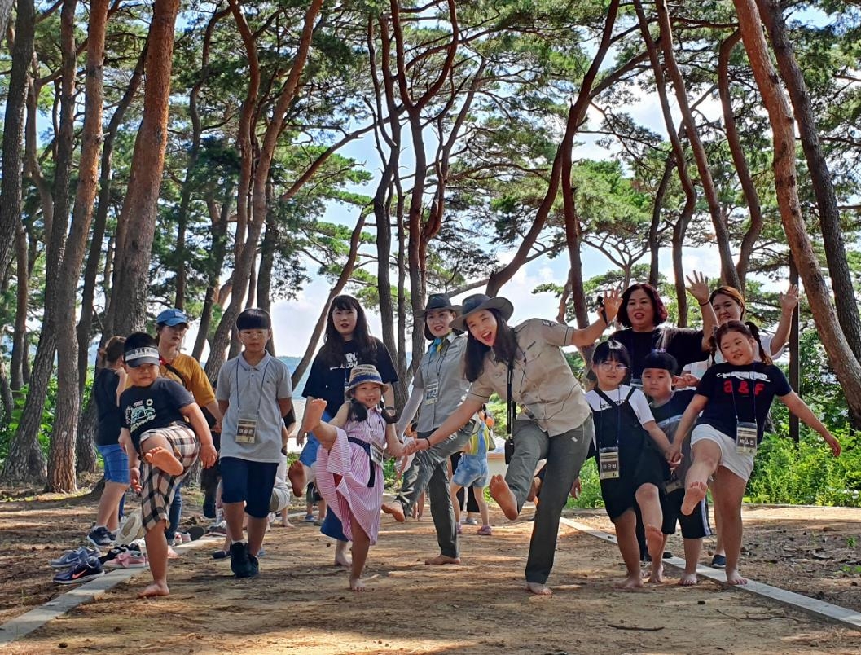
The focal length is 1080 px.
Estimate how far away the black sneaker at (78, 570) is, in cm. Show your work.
Opposite edges: (54, 583), (100, 560)
True span across the view ≈ 30.3 cm
Span in pixels = √((100 - 54)² + (583 - 560)²) = 51 px
Distance = focal length · true span / span in pixels = 1080 · 30.3 / 51 = 641.6 cm
